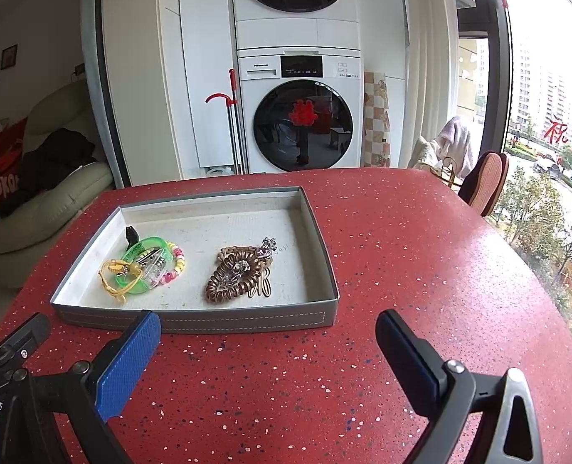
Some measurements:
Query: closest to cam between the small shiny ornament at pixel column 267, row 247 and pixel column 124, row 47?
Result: The small shiny ornament at pixel column 267, row 247
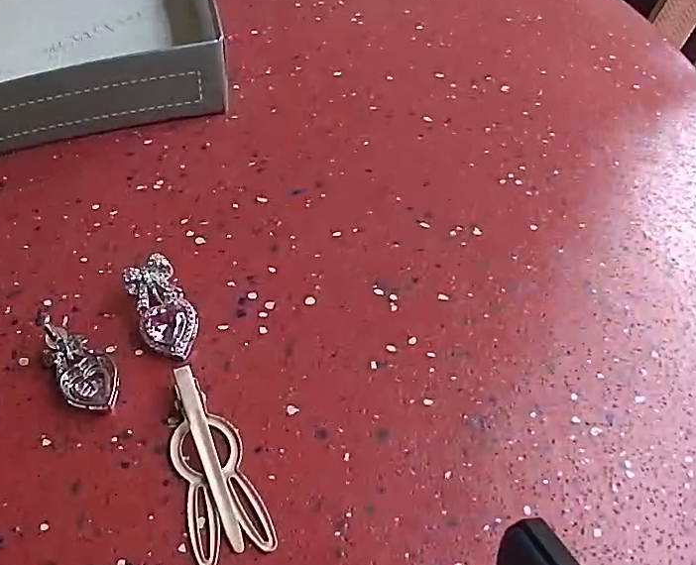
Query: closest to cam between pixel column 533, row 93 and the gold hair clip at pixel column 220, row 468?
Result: The gold hair clip at pixel column 220, row 468
